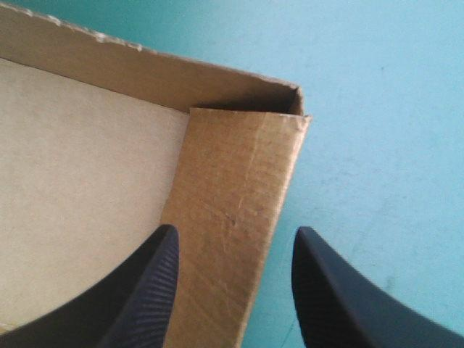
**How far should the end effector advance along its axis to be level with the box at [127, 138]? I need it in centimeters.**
11.8 cm

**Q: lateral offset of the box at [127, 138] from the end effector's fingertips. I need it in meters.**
0.069 m left

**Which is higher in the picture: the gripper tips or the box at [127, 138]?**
the box at [127, 138]

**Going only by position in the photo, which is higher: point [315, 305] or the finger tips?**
the finger tips

